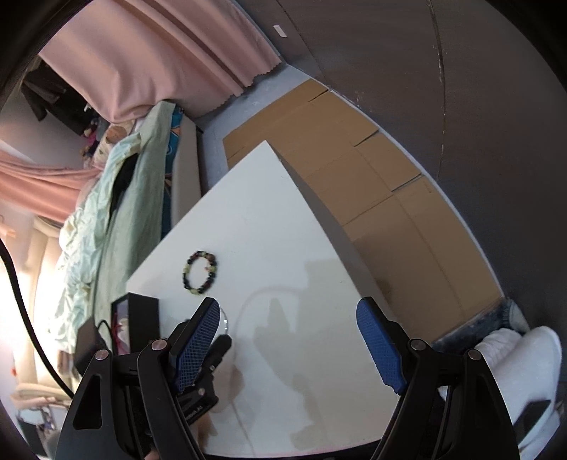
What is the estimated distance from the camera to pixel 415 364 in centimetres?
6.1

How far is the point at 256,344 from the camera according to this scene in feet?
0.65

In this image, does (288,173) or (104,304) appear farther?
(104,304)

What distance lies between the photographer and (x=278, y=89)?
112.8cm

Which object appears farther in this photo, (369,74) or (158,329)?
(369,74)

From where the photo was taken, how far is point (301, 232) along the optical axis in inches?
8.13

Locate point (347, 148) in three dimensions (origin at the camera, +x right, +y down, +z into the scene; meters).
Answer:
(0.224, -0.355, 0.738)

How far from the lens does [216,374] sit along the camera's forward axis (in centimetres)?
21.0

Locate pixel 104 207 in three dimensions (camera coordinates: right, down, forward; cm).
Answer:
(-71.2, -14.0, 62.2)

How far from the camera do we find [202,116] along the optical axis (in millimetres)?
1391

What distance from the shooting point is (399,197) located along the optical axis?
1.930 feet

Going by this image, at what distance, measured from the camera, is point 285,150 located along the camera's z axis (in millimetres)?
902

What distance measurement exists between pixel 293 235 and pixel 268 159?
115mm

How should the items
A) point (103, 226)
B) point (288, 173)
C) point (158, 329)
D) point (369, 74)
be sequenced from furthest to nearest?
point (103, 226), point (369, 74), point (158, 329), point (288, 173)

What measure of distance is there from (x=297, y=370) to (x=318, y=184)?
67.4cm

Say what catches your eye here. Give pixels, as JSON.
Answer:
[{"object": "beaded bracelet", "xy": [201, 271]}]

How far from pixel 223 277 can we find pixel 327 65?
938 mm

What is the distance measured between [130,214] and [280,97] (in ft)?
3.39
